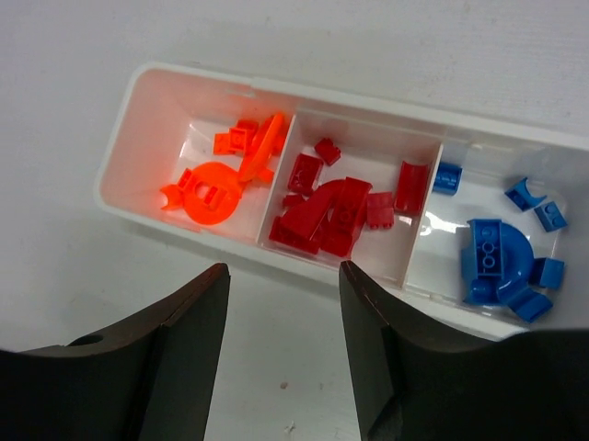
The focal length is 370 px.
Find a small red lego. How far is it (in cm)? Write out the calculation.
Pixel: (329, 153)
Endpoints: (319, 141), (336, 160)
Size in pixels = √((336 − 319)² + (160 − 141)²) = 25 px
Actual size ≈ 1.7 cm
Depth = focal length × actual size / size in pixels = 370 × 1.7 / 25 = 25.2 cm
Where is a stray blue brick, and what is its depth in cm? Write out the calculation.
Pixel: (548, 215)
Endpoints: (543, 205), (557, 229)
Size in pixels = √((557 − 543)² + (229 − 205)²) = 28 px
Actual size ≈ 1.5 cm
Depth = focal length × actual size / size in pixels = 370 × 1.5 / 28 = 19.8 cm
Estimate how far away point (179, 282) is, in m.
0.266
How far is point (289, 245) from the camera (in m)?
0.220
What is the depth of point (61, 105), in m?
0.315
